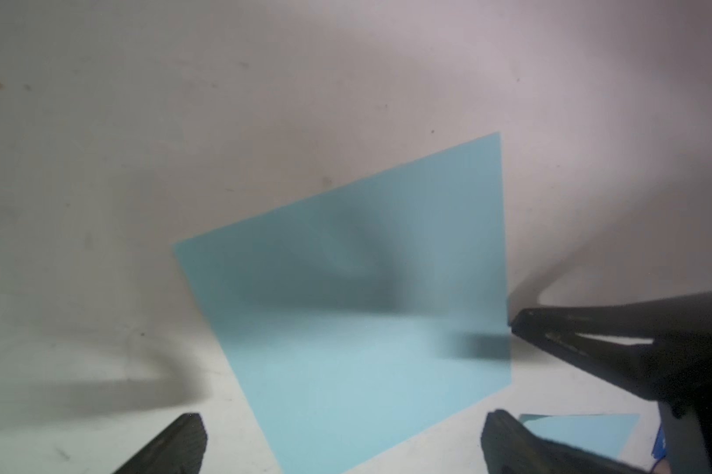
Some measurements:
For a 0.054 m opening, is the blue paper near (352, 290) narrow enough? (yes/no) No
